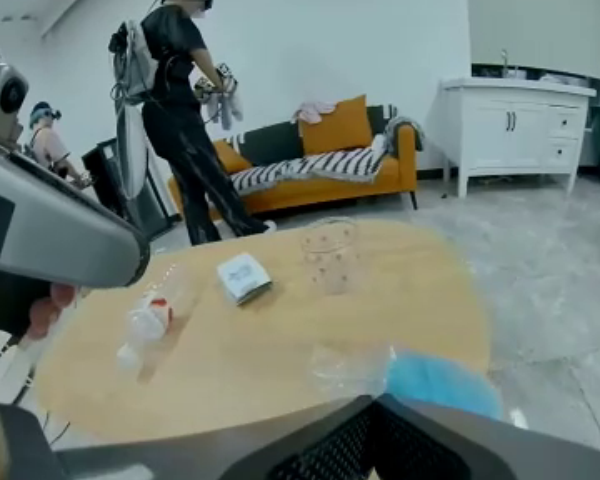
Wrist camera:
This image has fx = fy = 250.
<question>Looking at this photo, what's the depth of the point at x=367, y=217, in feet?</question>
<answer>5.4</answer>
<question>Estimate the true distance between the point at x=367, y=217 and the point at x=544, y=180. Measure in feet.</question>
<answer>5.3</answer>
<question>Looking at this photo, what's the depth of the point at x=324, y=170, in feet?</question>
<answer>5.0</answer>
<question>Depth estimate for the point at x=349, y=80, please. Measure in feet.</question>
<answer>6.0</answer>
<question>What depth would a depth sensor at the camera report for the point at x=455, y=192, in feet?</question>
<answer>5.4</answer>
<question>The point at x=195, y=429 or the point at x=544, y=180, farther from camera?</question>
<answer>point at x=544, y=180</answer>
<question>How far is the point at x=535, y=110 from where the picture was taken, in feet?</question>
<answer>3.6</answer>
